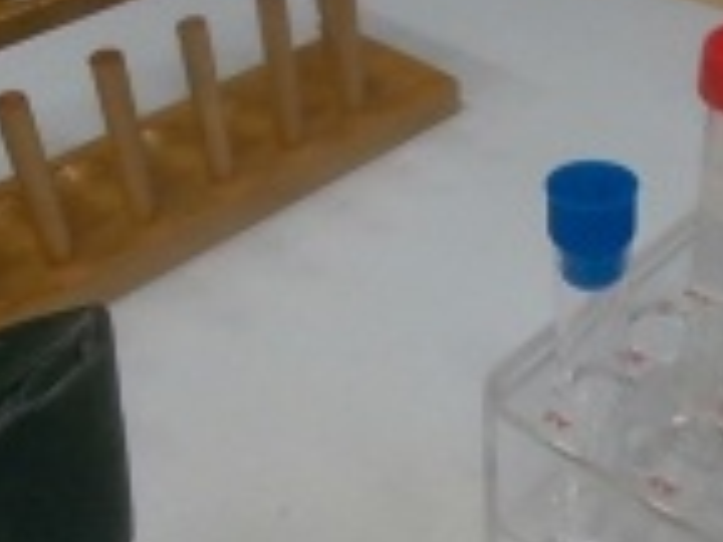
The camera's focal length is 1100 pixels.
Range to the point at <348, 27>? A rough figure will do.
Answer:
Approximately 39 cm.
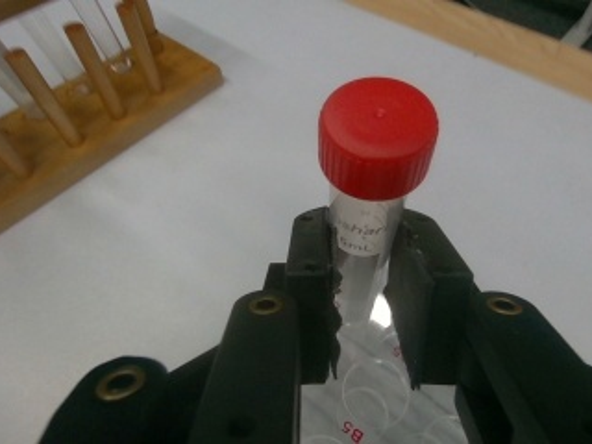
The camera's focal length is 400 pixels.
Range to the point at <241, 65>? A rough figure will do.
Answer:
Approximately 30 cm.
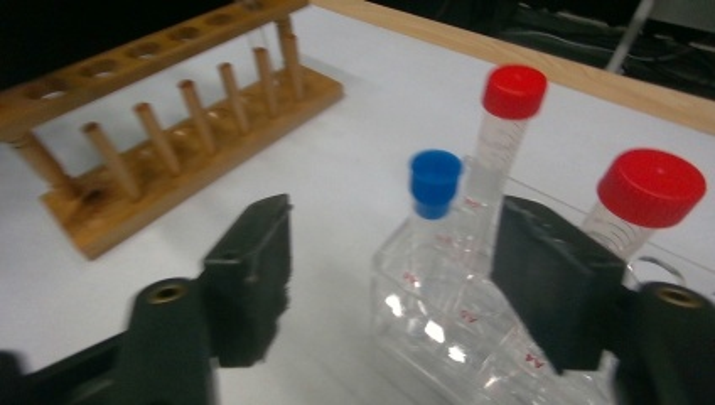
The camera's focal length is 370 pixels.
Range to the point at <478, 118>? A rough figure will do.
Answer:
Approximately 32 cm.
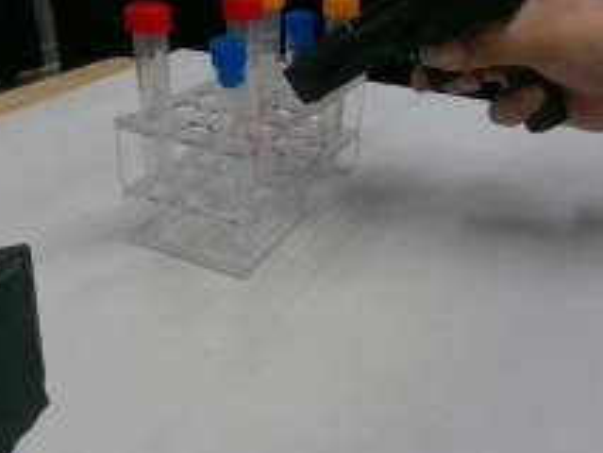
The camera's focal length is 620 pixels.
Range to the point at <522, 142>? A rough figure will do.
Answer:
Approximately 50 cm.
